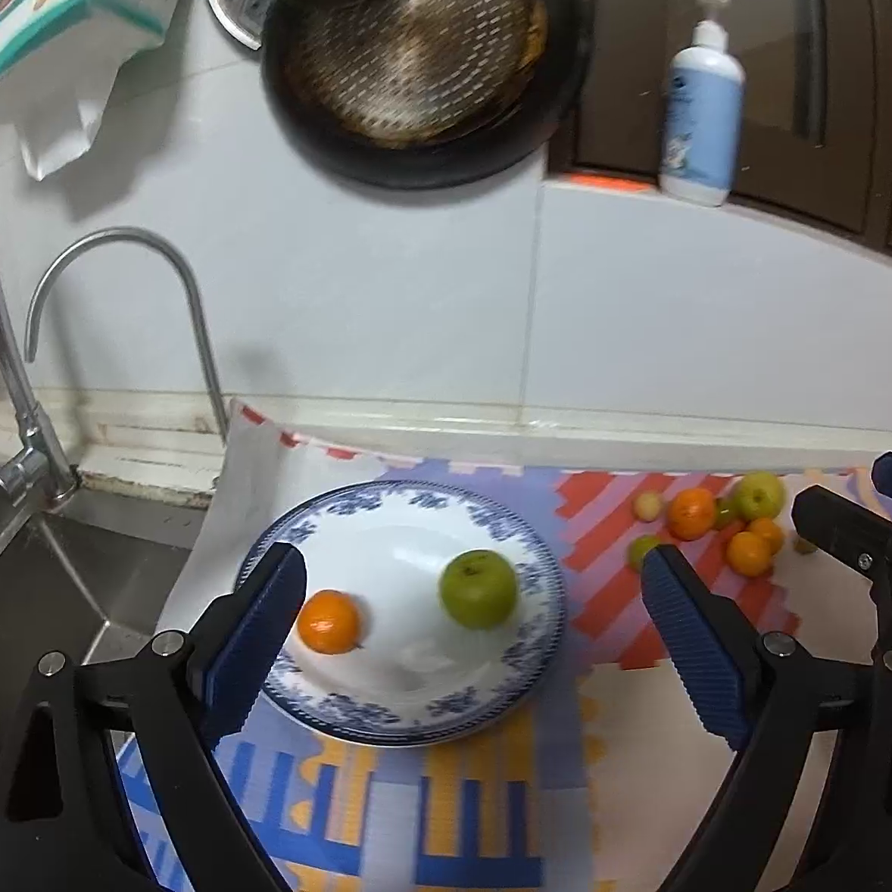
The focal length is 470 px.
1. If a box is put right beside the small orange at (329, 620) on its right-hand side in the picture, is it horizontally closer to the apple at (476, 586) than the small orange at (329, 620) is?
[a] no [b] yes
b
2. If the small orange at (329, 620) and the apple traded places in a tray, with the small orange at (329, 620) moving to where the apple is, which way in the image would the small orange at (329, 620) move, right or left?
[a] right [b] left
a
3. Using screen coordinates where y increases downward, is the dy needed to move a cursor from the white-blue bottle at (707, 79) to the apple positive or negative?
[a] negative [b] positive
b
